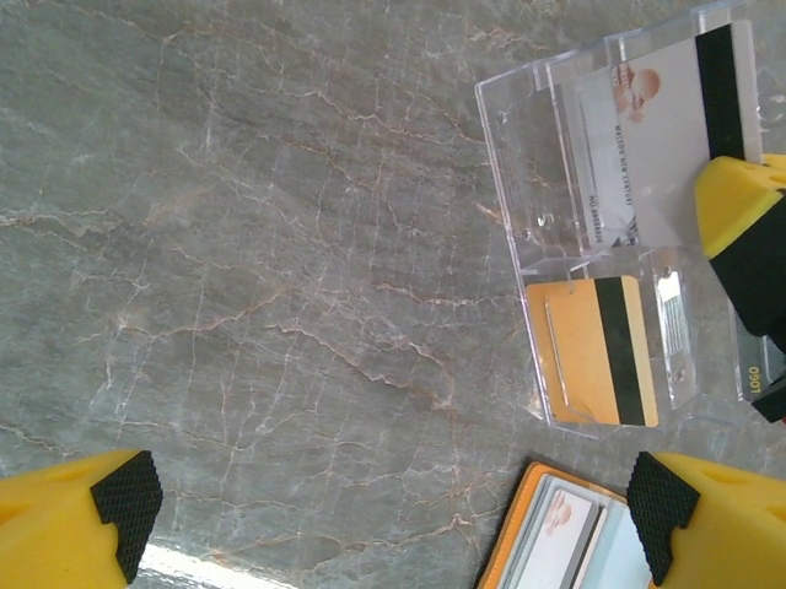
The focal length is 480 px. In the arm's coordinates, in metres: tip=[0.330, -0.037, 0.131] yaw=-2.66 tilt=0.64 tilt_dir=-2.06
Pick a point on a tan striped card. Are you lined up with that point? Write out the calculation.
Tan striped card: at (598, 350)
Going straight down, the gripper lands at: (242, 356)
Error right in the image ≈ 0.176 m
Error up in the image ≈ -0.014 m
Image right, in the arm's axes = (cos(yaw), sin(yaw)) = (cos(-2.66), sin(-2.66)) = (-0.886, -0.463)
Image up, in the arm's axes = (-sin(yaw), cos(yaw)) = (0.463, -0.886)
Move = error right × image right + error up × image up = 0.176 × (-0.886, -0.463) + (-0.014) × (0.463, -0.886) = (-0.162, -0.069) m
Goal = tip + move = (0.330, -0.037) + (-0.162, -0.069) = (0.168, -0.106) m
Distance to move = √((-0.162)² + (-0.069)²) = 0.176 m
Lined up (within 0.02 m)? 0.176 ≥ 0.02, so no
